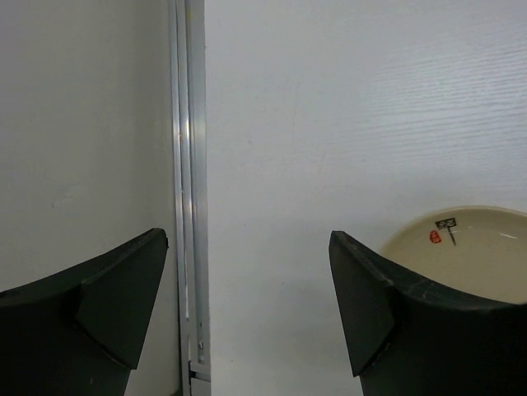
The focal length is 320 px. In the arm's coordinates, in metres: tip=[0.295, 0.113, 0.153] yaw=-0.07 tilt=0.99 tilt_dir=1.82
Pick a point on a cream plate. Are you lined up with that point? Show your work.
Cream plate: pixel (469, 249)
Where the gripper would land if it went straight down: (326, 224)
Offset right in the picture ≈ 0.106 m
Offset up in the picture ≈ -0.016 m
Picture right, in the arm's axes = (cos(yaw), sin(yaw)) = (cos(-0.07), sin(-0.07)) = (0.998, -0.070)
Picture up, in the arm's axes = (-sin(yaw), cos(yaw)) = (0.070, 0.998)
Move = offset right × picture right + offset up × picture up = 0.106 × (0.998, -0.070) + (-0.016) × (0.070, 0.998) = (0.105, -0.023) m
New position = tip + move = (0.295, 0.113) + (0.105, -0.023) = (0.400, 0.090) m
Length of the move = √(0.105² + (-0.023)²) = 0.107 m
Lined up (within 0.02 m)? 0.107 ≥ 0.02, so no
